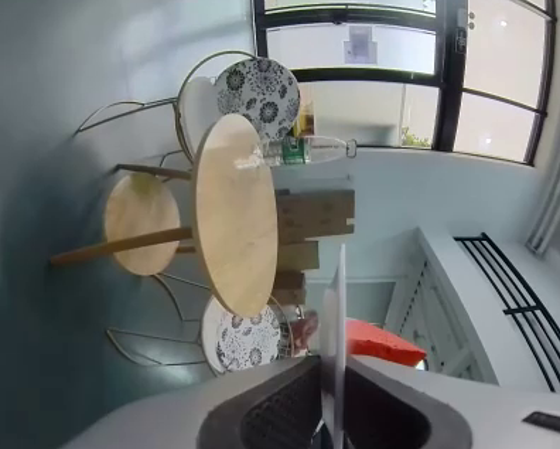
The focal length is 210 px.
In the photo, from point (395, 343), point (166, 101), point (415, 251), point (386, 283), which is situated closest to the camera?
point (395, 343)

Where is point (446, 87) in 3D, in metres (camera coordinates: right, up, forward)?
(2.086, 1.959, 2.101)

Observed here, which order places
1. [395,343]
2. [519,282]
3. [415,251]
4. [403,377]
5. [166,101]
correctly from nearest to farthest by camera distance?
1. [403,377]
2. [395,343]
3. [166,101]
4. [519,282]
5. [415,251]

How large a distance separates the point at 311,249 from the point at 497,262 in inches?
113.89

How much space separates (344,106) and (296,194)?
1380mm

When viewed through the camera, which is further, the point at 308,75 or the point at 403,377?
the point at 308,75

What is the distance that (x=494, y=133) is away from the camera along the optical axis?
2137 millimetres

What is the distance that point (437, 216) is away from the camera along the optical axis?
2643 mm

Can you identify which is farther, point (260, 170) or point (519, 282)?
point (519, 282)

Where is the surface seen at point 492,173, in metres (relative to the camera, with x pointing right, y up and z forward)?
(3.002, 0.872, 2.139)

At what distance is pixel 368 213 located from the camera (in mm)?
2888

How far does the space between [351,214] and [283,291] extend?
1702 millimetres

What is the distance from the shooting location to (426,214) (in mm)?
2675

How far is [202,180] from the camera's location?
404mm

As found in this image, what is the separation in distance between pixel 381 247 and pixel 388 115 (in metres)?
1.978

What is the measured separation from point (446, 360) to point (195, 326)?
3.019 m

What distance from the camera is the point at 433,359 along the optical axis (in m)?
2.260

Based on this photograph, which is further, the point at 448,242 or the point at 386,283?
the point at 386,283

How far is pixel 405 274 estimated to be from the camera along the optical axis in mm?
3245

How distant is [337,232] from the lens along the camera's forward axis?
9.645 ft

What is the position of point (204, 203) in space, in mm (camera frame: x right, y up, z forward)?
(-141, 40, 404)

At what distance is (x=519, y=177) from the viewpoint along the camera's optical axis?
1.998m

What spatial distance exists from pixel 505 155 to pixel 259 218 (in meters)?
4.031
